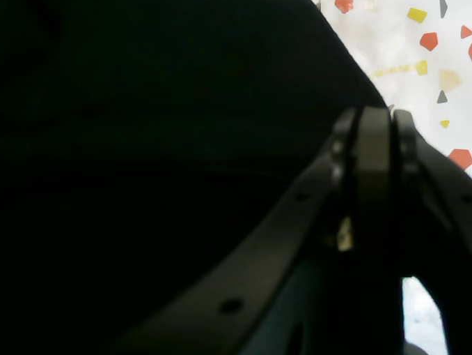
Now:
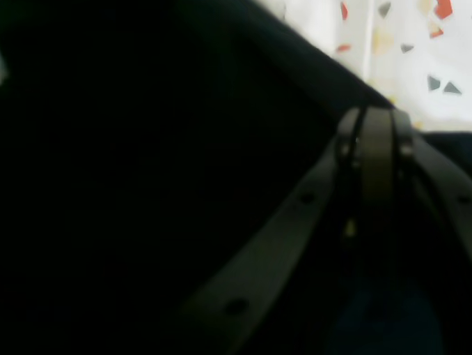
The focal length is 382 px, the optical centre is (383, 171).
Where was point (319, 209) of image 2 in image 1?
on the gripper
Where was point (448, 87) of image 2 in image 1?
hidden
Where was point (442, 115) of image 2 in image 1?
hidden
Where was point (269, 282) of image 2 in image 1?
on the gripper
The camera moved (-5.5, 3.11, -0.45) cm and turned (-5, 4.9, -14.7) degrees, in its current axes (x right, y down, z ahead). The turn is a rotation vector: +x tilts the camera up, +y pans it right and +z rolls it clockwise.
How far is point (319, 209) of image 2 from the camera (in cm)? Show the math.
Same point in image 1: it moves with the camera, so can't triangulate
Estimated depth: about 8.1 cm
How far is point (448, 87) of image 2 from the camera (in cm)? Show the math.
Same point in image 1: hidden, so can't triangulate
Estimated depth: about 19.5 cm
